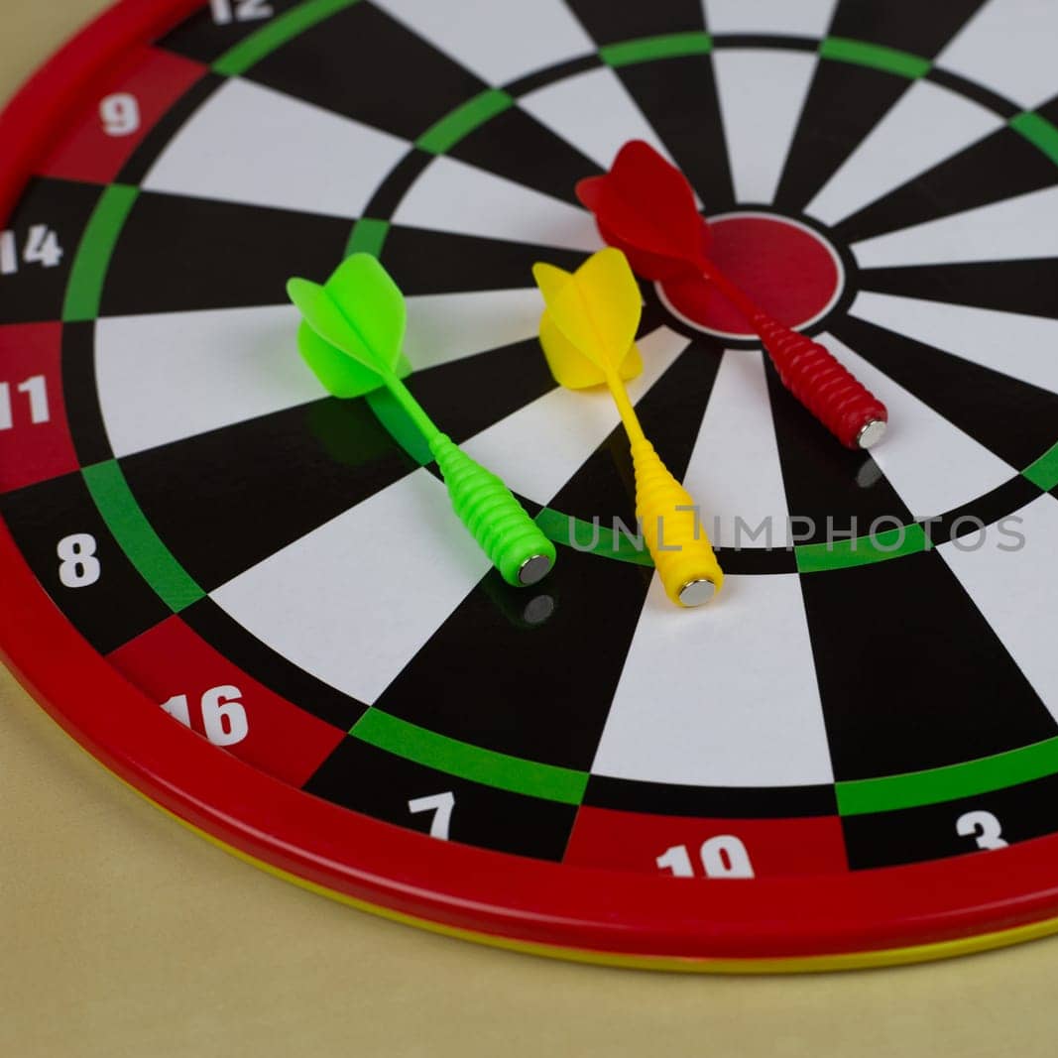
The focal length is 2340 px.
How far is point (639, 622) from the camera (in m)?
0.504
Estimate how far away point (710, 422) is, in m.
0.543
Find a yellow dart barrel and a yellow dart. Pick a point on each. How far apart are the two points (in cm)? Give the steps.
Yellow dart barrel: pixel (673, 530), depth ≈ 49.7 cm
Yellow dart: pixel (611, 360), depth ≈ 53.5 cm
Difference in the image plane ≈ 4.2 cm
Depth difference = 53.5 - 49.7 = 3.8 cm
Distance = √(difference in the image plane² + depth difference²) = √(4.2² + 3.8²) = 5.7 cm
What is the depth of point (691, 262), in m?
0.566
